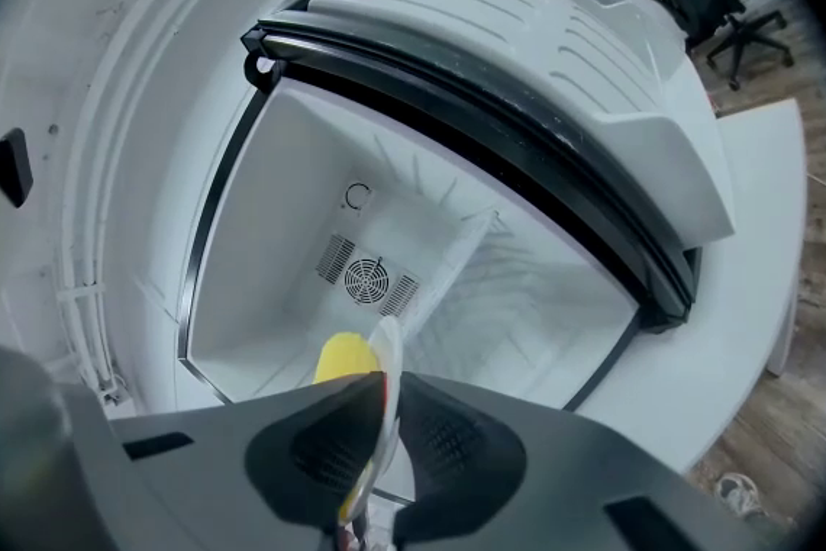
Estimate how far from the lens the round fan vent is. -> 0.389 m
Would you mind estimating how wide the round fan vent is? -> 0.080 m
